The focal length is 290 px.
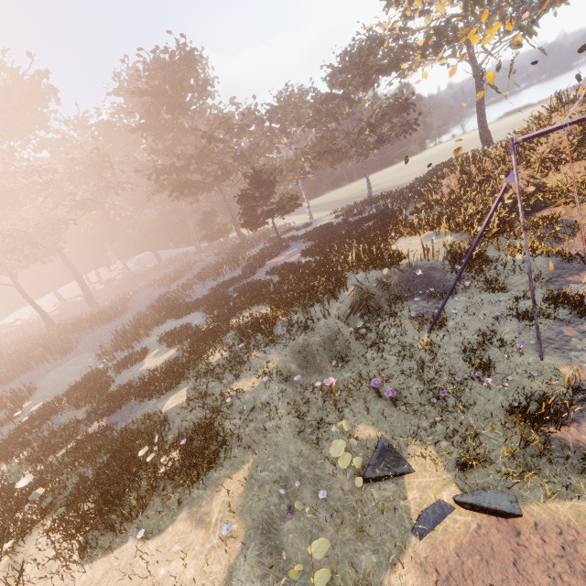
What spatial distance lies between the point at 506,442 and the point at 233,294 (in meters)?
20.5

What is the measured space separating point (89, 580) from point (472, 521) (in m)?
9.18

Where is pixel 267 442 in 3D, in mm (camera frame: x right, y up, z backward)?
(-742, -4411, -8633)

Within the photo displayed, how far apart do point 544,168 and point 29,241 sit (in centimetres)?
5040

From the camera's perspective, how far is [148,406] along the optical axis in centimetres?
1384

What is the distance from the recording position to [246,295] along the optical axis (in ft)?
75.3

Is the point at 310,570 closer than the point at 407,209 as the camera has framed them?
Yes

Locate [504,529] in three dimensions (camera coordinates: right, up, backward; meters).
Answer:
(4.14, -4.64, -5.74)

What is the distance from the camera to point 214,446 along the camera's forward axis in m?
9.54

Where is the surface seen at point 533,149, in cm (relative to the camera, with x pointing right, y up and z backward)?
(1555, 927, -1895)

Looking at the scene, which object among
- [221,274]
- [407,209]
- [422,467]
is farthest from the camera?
[221,274]

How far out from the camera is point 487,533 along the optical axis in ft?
19.0

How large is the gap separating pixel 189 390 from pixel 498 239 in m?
17.7

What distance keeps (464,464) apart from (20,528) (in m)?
13.9

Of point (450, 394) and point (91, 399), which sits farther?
point (91, 399)

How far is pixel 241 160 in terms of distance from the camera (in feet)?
127

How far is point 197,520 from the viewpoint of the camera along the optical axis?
7418mm

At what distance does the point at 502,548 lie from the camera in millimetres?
5512

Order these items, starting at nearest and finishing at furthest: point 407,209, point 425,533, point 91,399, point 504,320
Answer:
point 425,533, point 504,320, point 91,399, point 407,209

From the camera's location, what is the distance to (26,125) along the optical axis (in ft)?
135

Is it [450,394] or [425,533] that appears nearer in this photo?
[425,533]

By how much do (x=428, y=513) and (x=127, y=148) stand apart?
68.4m

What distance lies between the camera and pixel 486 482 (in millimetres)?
6547
